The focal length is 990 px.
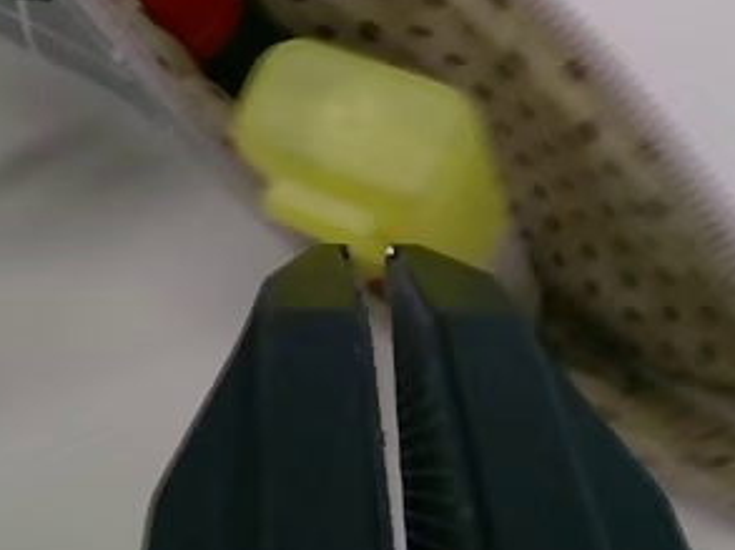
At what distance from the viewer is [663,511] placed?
0.225 ft

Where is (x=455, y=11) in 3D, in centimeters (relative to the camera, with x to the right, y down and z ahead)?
(1.2, -3.5, 13.1)

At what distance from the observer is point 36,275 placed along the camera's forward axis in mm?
219

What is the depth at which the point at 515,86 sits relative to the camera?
136 mm

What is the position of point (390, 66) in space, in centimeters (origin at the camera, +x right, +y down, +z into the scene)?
(0.3, -2.9, 13.6)

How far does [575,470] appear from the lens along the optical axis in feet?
0.223

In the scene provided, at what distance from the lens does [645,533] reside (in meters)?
0.067

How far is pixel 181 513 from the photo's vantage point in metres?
0.065

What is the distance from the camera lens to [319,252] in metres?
0.098

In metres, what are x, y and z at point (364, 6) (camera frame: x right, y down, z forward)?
(0.000, -0.037, 0.134)

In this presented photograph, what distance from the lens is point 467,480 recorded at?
6.7 cm

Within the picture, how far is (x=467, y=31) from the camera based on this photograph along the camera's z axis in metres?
0.132
